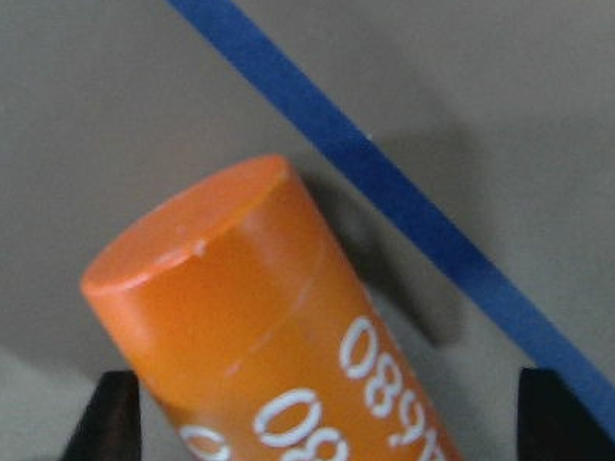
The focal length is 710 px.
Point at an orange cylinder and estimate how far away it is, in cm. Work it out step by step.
Position in the image: (274, 373)
Edge pixels: (179, 434), (378, 316)
Size in pixels = sqrt((378 - 179)**2 + (434 - 316)**2) = 231 px
Actual size ~ 4.2 cm
Depth = focal length * actual size / size in pixels = 710 * 4.2 / 231 = 12.9 cm
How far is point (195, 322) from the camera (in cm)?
11.8
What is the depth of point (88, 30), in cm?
15.3
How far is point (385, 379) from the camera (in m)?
0.13
